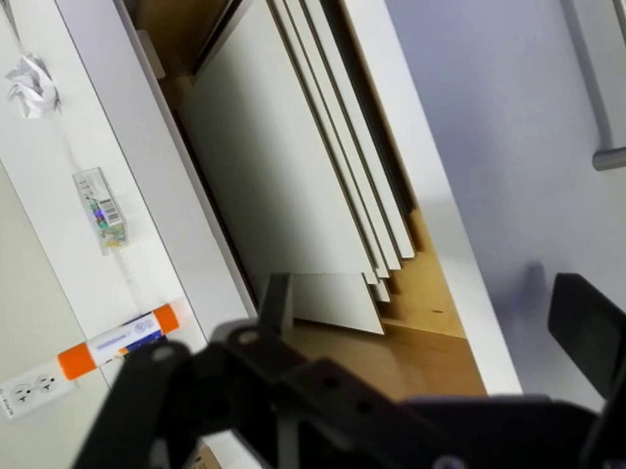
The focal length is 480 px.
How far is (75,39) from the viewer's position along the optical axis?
34.6 centimetres

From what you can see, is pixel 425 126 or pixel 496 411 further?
pixel 425 126

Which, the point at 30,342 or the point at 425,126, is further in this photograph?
the point at 30,342

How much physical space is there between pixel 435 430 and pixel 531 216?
0.12 m

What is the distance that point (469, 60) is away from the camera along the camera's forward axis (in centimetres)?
16.4

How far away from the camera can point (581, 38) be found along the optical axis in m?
0.19

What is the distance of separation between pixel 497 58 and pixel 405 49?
0.04 meters

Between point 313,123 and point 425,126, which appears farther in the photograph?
point 313,123

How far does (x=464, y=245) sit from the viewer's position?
0.16 meters

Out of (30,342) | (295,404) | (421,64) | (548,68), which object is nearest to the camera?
(295,404)

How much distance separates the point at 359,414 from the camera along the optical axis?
8.3 cm

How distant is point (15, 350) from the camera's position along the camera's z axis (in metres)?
0.80

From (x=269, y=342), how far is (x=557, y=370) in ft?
0.39

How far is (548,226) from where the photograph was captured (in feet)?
0.57

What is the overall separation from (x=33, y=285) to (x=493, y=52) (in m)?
0.86

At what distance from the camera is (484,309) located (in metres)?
0.16

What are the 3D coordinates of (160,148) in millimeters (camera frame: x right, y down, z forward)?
(-116, -66, 369)

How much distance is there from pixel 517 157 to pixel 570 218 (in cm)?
3.4

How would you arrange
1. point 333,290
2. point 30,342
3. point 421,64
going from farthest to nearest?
point 30,342 > point 333,290 > point 421,64

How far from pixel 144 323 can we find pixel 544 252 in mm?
365

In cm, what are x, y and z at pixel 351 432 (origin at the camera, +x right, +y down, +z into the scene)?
(0.6, 3.3, 7.9)

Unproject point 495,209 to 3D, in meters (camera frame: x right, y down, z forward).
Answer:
(0.064, -0.009, 0.164)

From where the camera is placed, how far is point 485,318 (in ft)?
0.54
